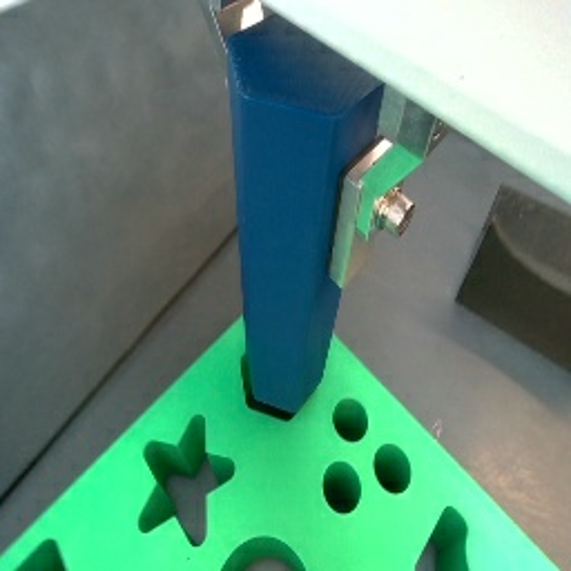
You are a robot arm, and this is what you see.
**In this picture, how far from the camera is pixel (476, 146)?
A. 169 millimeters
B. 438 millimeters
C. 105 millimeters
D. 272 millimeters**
B

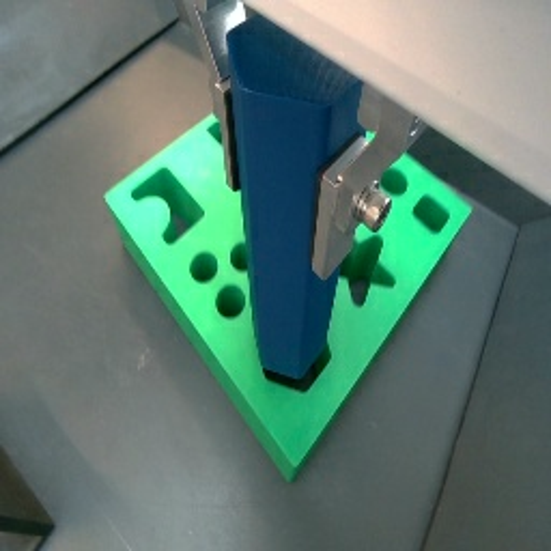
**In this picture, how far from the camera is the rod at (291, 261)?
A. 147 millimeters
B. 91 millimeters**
A

